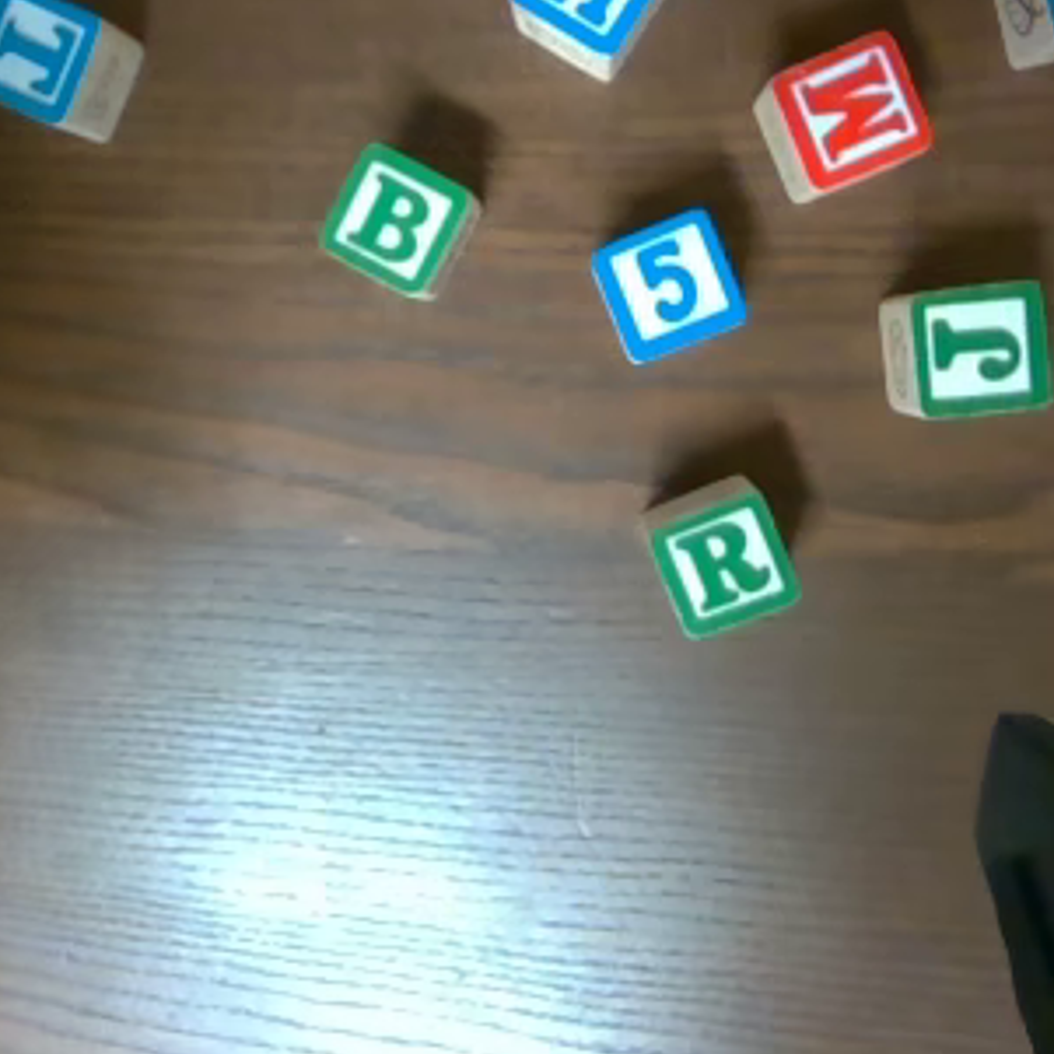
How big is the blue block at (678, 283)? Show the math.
Real size ≈ 3.0 cm
Edges: (611, 311), (728, 264)
Size in pixels = √((728 - 611)² + (311 - 264)²) = 126 px
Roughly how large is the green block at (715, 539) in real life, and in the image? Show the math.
Real size ≈ 3.5 cm
Edges: (697, 491), (746, 622)
Size in pixels = √((746 - 697)² + (622 - 491)²) = 140 px
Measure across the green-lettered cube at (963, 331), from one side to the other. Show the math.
Real size ≈ 3.0 cm
Edges: (959, 287), (971, 413)
Size in pixels = √((971 - 959)² + (413 - 287)²) = 127 px
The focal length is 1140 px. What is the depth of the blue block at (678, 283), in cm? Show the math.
Depth = focal length · real size / size in pixels = 1140 · 3.0 / 126 = 27.1 cm
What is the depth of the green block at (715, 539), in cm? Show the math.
Depth = focal length · real size / size in pixels = 1140 · 3.5 / 140 = 28.5 cm
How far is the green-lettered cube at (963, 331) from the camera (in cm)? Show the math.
Depth = focal length · real size / size in pixels = 1140 · 3.0 / 127 = 26.9 cm
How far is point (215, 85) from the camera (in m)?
0.32
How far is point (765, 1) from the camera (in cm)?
29.8
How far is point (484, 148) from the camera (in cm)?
31.1
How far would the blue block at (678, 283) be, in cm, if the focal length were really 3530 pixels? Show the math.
Depth = focal length · real size / size in pixels = 3530 · 3.0 / 126 = 84.0 cm
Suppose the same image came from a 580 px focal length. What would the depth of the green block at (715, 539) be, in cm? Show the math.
Depth = focal length · real size / size in pixels = 580 · 3.5 / 140 = 14.5 cm
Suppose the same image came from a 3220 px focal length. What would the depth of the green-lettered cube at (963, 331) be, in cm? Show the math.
Depth = focal length · real size / size in pixels = 3220 · 3.0 / 127 = 76.1 cm
